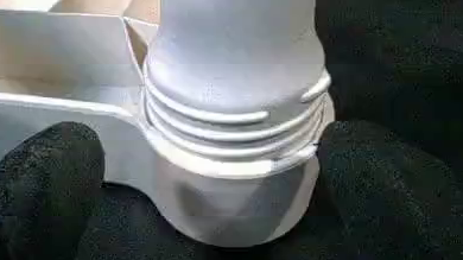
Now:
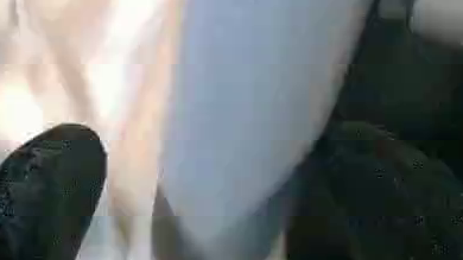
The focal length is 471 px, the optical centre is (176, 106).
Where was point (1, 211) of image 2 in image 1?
on the gripper
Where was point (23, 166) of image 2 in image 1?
on the gripper
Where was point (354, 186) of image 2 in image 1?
on the gripper
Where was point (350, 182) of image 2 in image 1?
on the gripper
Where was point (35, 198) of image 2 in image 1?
on the gripper
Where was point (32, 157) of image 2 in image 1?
on the gripper
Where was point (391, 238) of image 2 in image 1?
on the gripper
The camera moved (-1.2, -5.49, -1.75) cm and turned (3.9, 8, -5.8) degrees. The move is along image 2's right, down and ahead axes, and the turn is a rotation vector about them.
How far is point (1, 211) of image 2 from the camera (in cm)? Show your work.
Same point in image 1: it moves with the camera, so can't triangulate
Estimated depth ≈ 7.3 cm
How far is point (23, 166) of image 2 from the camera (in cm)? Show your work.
Same point in image 1: it moves with the camera, so can't triangulate
Estimated depth ≈ 8.3 cm
